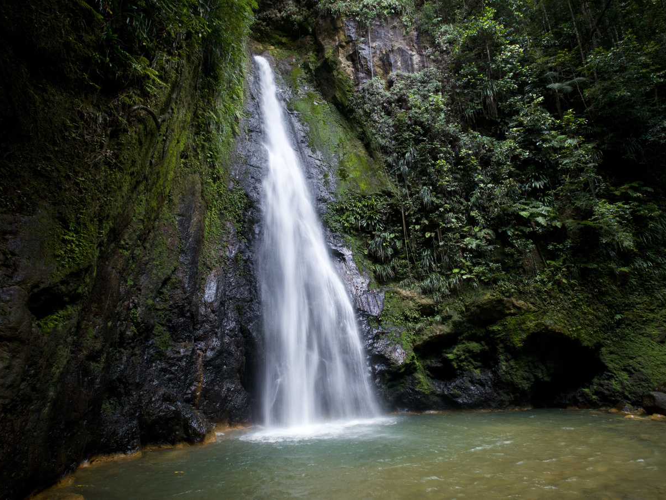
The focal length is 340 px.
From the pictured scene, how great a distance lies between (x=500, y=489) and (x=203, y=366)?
5.20 metres

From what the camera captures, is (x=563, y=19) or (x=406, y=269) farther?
(x=563, y=19)

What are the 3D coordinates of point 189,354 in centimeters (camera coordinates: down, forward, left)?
(192, 632, 261)

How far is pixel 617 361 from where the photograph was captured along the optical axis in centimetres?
791

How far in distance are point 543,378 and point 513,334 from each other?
138 centimetres

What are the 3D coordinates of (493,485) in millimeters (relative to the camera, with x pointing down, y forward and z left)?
(2364, 3306, -1611)

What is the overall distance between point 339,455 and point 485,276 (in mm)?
6047

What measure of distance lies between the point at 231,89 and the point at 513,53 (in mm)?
9916

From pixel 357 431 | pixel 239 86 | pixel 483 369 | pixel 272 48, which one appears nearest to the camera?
pixel 357 431

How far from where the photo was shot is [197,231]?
7468 mm

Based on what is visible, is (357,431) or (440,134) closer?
(357,431)

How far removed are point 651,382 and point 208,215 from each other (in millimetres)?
11038

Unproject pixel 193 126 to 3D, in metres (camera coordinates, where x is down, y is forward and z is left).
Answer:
(-2.86, 8.00, 3.21)

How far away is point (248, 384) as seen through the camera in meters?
7.22

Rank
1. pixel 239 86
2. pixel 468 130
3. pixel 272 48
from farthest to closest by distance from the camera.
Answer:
pixel 272 48
pixel 468 130
pixel 239 86

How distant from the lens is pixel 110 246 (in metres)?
4.74

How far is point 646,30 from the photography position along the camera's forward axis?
11.4 meters

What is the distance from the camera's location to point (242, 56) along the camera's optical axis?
9.38 meters

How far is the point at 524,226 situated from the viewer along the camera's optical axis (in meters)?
9.59

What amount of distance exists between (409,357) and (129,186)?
6.73 m

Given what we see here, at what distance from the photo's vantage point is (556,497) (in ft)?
9.78

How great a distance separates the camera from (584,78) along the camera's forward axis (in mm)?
11024

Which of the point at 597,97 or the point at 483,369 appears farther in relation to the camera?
the point at 597,97
